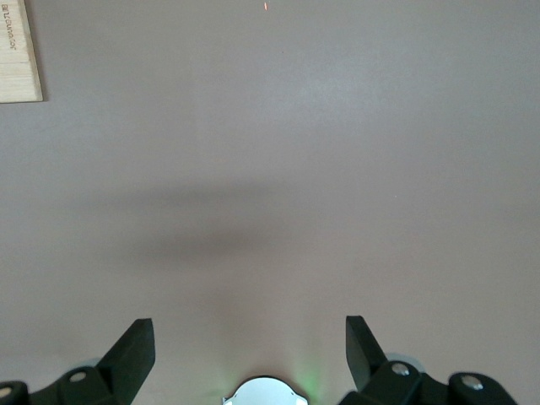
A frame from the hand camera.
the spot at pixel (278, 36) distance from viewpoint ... 56.9 centimetres
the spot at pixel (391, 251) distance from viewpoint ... 64.9 centimetres
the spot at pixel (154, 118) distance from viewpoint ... 60.5 centimetres
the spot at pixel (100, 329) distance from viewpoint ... 70.4 centimetres
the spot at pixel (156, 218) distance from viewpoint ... 64.7 centimetres
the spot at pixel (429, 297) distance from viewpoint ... 66.7 centimetres
